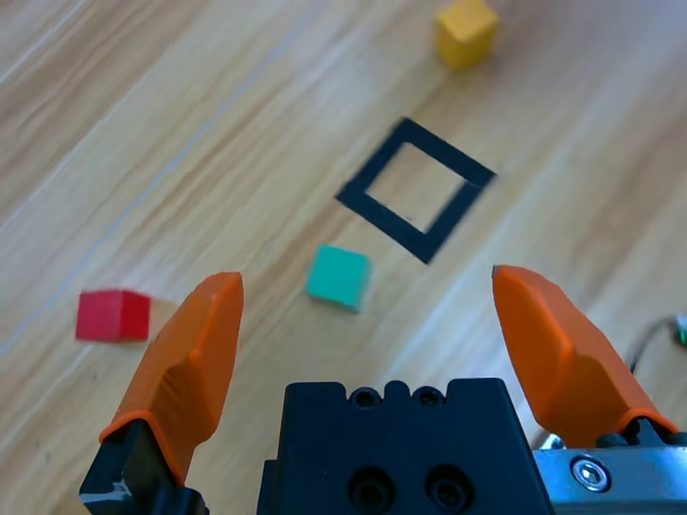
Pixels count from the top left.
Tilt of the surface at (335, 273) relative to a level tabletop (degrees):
1
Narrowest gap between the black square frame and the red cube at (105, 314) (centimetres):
18.6
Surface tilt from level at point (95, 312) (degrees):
3
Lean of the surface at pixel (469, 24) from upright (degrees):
89
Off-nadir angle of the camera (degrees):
17
